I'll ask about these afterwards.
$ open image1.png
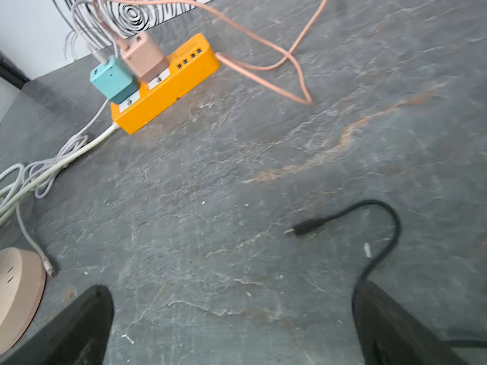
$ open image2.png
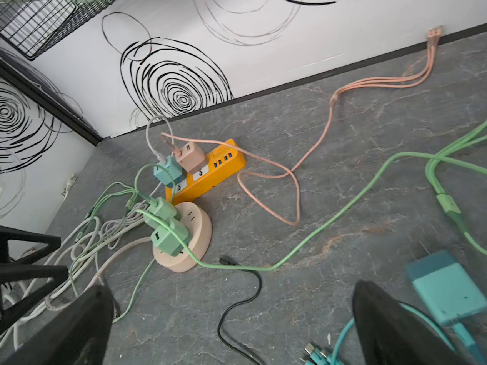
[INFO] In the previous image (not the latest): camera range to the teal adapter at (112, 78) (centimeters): 32.8
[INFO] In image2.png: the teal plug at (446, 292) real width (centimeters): 4.2
